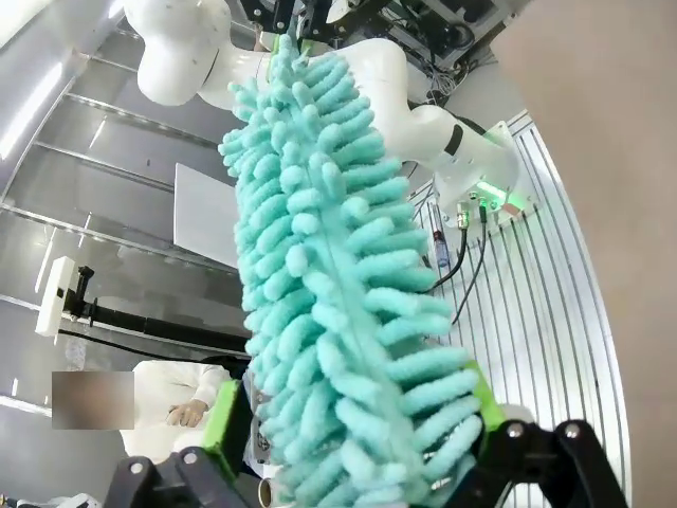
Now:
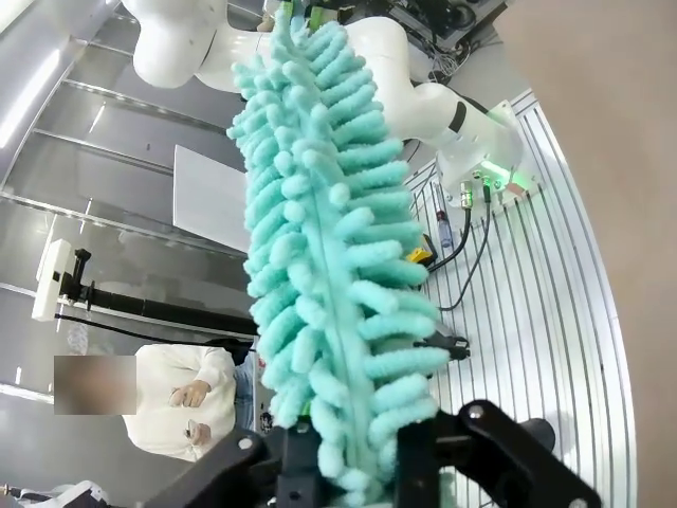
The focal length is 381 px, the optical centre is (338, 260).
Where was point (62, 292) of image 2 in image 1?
[66, 308]
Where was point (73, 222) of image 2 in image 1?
[72, 236]
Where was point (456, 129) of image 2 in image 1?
[452, 152]
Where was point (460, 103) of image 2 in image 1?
[457, 125]
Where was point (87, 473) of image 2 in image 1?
[83, 486]
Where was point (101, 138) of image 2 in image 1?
[101, 152]
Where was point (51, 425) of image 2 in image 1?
[48, 438]
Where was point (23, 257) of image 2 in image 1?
[23, 270]
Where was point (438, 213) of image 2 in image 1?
[435, 233]
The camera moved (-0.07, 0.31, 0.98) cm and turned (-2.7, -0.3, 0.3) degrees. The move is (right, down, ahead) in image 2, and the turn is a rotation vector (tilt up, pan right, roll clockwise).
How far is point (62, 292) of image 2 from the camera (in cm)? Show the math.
Same point in image 1: (66, 308)
Lens distortion: too large to triangulate
Depth ≈ 29.4 cm
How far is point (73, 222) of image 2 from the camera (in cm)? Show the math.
Same point in image 1: (72, 236)
Lens distortion: too large to triangulate
Depth ≈ 225.7 cm
